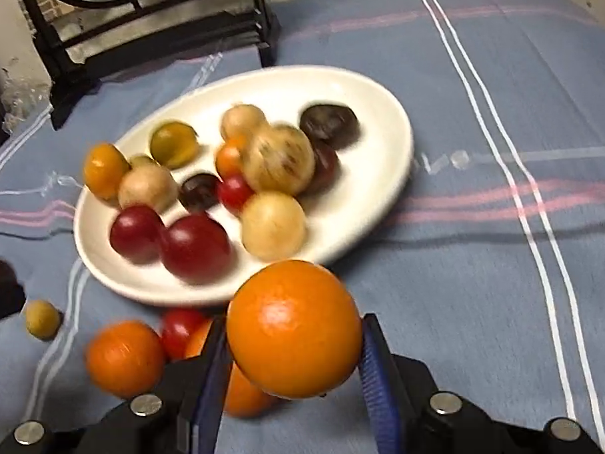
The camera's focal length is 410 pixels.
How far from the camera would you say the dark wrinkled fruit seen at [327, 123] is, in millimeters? Relative to the camera, the dark wrinkled fruit seen at [327, 123] sits at a depth of 294 millimeters.
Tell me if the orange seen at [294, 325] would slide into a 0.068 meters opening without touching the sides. Yes
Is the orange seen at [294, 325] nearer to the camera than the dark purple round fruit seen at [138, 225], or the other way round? Of the dark purple round fruit seen at [138, 225] and the orange seen at [294, 325], the camera is closer to the orange.
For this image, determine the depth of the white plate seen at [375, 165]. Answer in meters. The distance between the lens and the white plate seen at [375, 165] is 0.272 meters.
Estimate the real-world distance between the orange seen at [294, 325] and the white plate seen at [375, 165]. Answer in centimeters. In the real scene, the orange seen at [294, 325] and the white plate seen at [375, 165] are separated by 19.1 centimeters, point to point.
